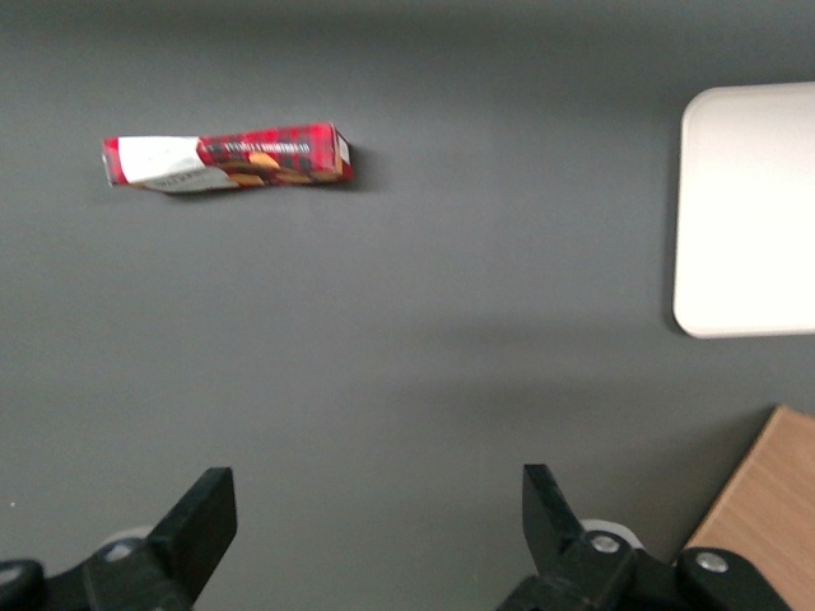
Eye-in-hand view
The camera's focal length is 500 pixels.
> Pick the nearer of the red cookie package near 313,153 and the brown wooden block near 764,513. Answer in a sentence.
The red cookie package sits closer.
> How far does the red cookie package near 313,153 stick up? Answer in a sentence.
It stands 0.105 metres high.
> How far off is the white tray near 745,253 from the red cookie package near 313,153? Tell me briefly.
Roughly 0.481 metres.
